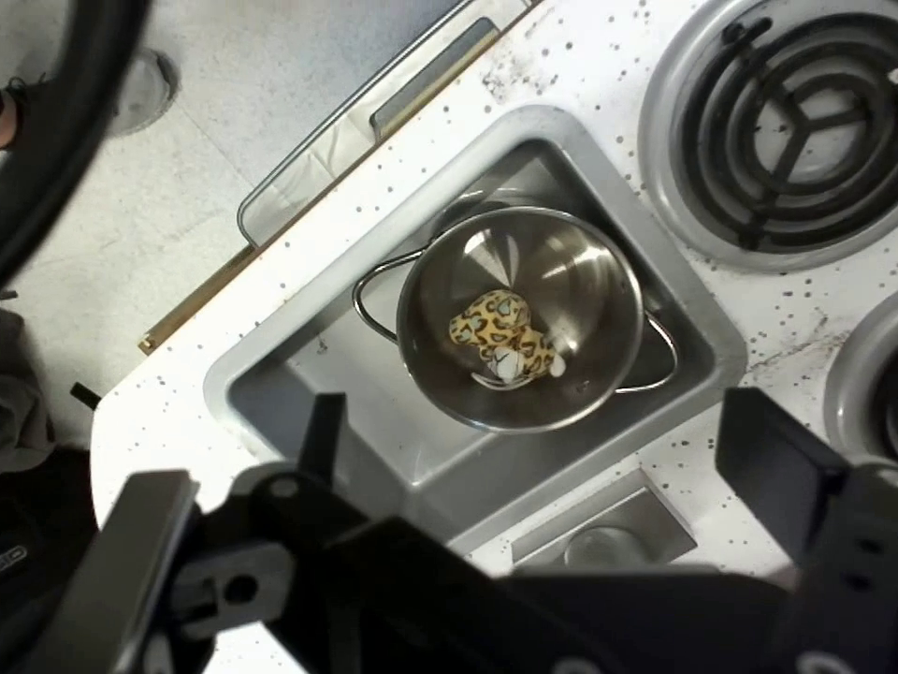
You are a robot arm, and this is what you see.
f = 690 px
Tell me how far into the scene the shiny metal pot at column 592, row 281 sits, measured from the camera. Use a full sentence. Relative to the camera, the shiny metal pot at column 592, row 281 sits at a depth of 34.7 centimeters.
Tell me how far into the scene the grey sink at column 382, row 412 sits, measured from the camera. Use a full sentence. Relative to the camera, the grey sink at column 382, row 412 sits at a depth of 42.7 centimeters.
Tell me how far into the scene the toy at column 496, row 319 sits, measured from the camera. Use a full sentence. Relative to the camera, the toy at column 496, row 319 sits at a depth of 36.7 centimeters.
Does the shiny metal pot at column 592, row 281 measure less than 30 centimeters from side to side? yes
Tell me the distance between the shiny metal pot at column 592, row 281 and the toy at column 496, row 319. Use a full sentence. In the real scene, the shiny metal pot at column 592, row 281 and the toy at column 496, row 319 are separated by 5.4 centimeters, point to point.
